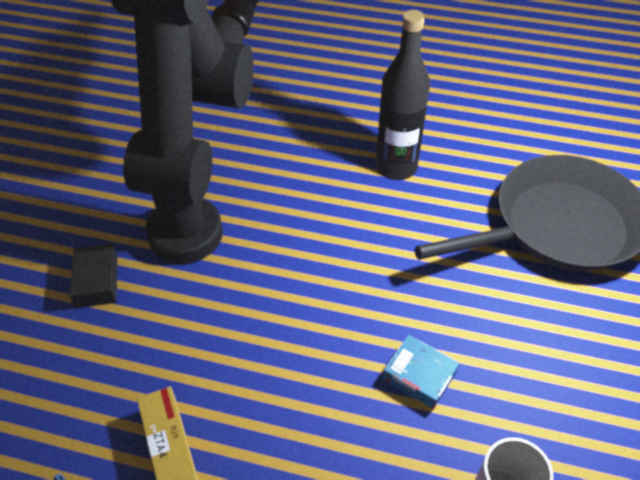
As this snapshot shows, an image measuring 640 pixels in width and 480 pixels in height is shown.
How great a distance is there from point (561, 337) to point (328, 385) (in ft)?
1.142

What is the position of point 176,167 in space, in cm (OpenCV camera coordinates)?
(-19.9, -10.0, 94.7)

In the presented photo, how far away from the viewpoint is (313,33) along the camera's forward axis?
1478mm

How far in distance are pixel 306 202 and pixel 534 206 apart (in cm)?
38.4

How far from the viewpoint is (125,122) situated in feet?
4.257

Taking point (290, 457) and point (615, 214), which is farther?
point (615, 214)

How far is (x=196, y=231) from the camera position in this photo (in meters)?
1.074

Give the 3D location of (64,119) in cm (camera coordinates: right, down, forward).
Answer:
(-48.7, -23.0, 130.4)

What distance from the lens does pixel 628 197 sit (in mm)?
1131

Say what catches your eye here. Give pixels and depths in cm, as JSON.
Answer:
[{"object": "bottle", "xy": [403, 105], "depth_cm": 106.9}]

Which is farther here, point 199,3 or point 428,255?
point 428,255

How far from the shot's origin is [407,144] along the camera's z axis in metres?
1.133

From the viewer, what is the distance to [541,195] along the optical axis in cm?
116.8

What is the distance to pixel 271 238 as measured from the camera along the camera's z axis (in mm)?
1116

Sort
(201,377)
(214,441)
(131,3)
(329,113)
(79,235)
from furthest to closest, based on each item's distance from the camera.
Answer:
(329,113)
(79,235)
(201,377)
(214,441)
(131,3)

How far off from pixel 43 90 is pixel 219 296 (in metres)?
0.634

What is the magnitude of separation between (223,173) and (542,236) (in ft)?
1.813

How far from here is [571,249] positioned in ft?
3.588
